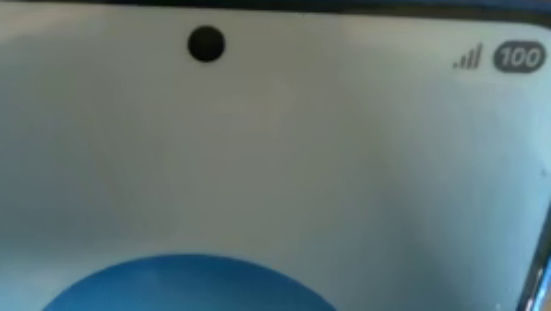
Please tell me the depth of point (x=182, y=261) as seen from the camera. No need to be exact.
That's 70 millimetres.
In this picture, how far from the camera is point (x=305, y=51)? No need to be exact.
That's 63 millimetres.
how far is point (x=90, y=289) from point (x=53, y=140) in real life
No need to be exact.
Around 17 millimetres, point to point.
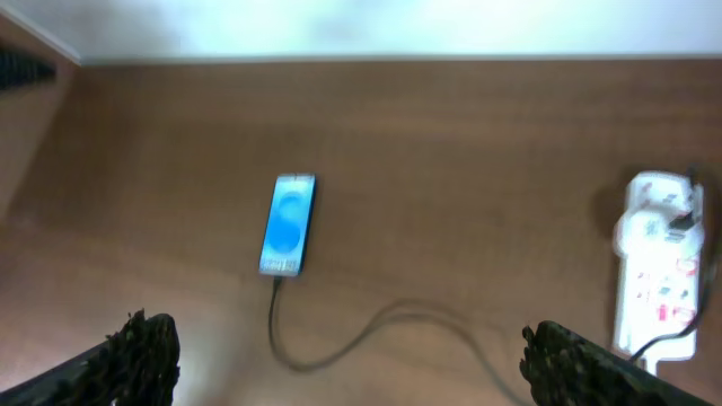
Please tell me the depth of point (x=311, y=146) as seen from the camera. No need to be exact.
That's 638 millimetres.
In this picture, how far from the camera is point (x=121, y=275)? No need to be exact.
That's 665 millimetres.
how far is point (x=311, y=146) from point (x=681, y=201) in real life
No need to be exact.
Around 514 millimetres, point to point.
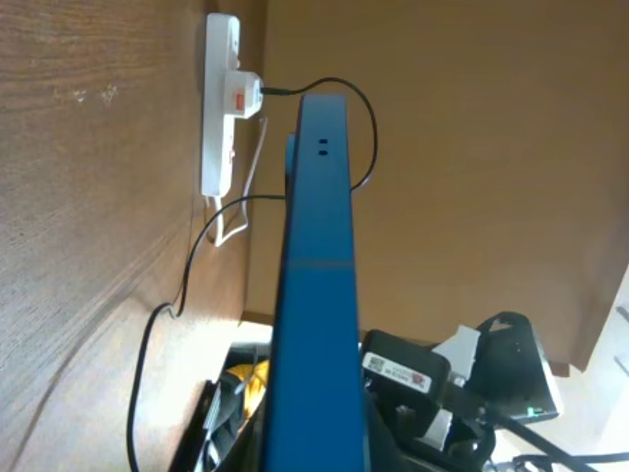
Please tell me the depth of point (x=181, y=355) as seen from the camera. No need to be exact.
That's 566 millimetres.
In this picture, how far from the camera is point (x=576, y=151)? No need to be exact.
That's 895 millimetres.
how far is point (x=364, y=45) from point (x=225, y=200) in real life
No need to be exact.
Around 410 millimetres, point to point.
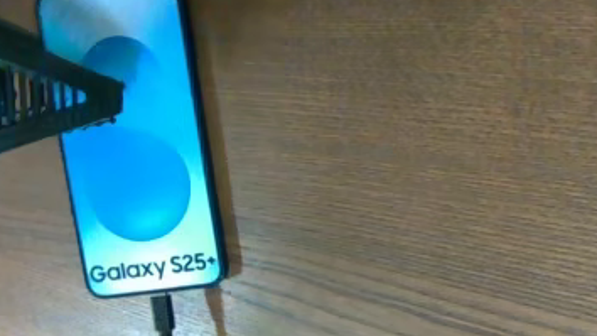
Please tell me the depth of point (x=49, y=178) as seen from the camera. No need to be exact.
That's 373 millimetres.
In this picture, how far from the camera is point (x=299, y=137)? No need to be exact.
That's 260 millimetres.
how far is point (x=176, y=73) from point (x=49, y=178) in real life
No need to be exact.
Around 142 millimetres, point to point.
